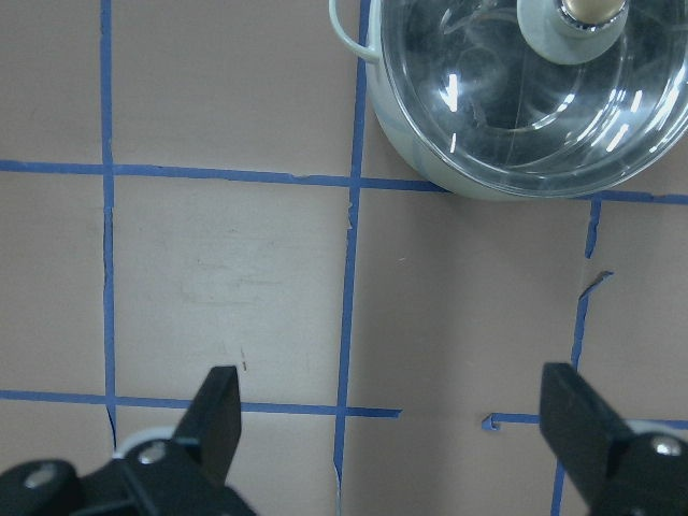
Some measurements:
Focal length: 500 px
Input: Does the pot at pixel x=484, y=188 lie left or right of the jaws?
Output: Right.
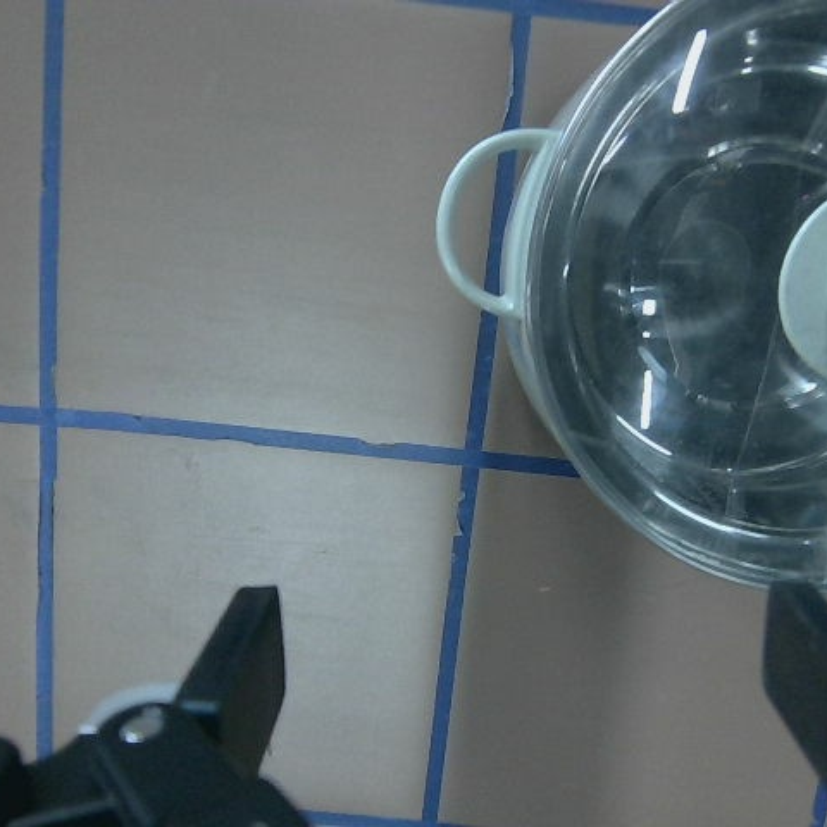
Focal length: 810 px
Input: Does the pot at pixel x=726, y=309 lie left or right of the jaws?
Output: Right.
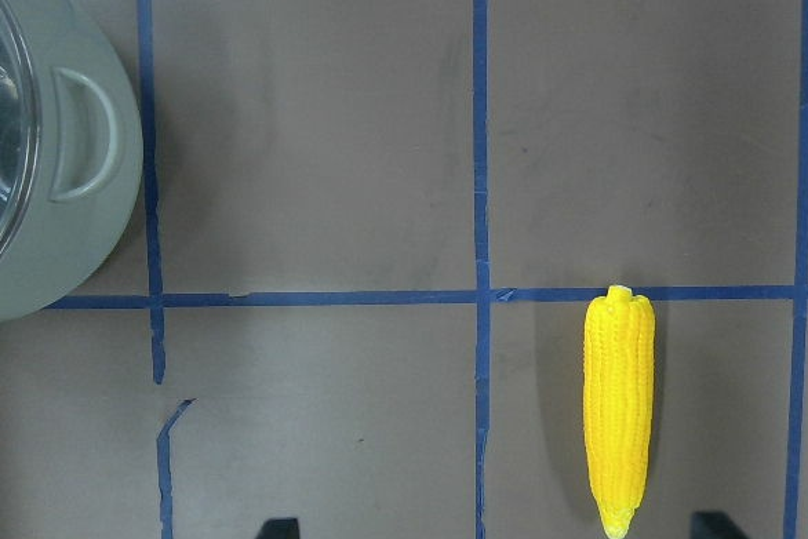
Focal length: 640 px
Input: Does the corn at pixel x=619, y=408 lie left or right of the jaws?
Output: Right.
